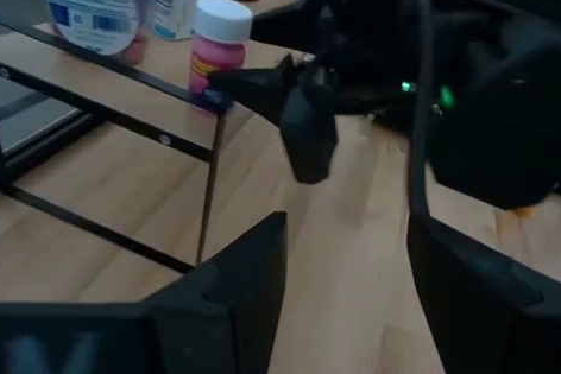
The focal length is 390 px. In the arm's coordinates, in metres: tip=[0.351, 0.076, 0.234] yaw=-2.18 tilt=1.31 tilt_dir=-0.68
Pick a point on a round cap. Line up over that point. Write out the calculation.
Round cap: at (222, 14)
Where the gripper would land: below the picture
Offset right in the picture ≈ -0.075 m
Offset up in the picture ≈ 0.188 m
Picture right, in the arm's axes = (cos(yaw), sin(yaw)) = (cos(-2.18), sin(-2.18)) = (-0.572, -0.820)
Picture up, in the arm's axes = (-sin(yaw), cos(yaw)) = (0.820, -0.572)
Move = offset right × picture right + offset up × picture up = -0.075 × (-0.572, -0.820) + 0.188 × (0.820, -0.572) = (0.197, -0.046) m
Goal = tip + move = (0.351, 0.076) + (0.197, -0.046) = (0.548, 0.030) m
Length of the move = √(0.197² + (-0.046)²) = 0.202 m
Lined up before moving (within 0.02 m)? 0.202 ≥ 0.02, so no
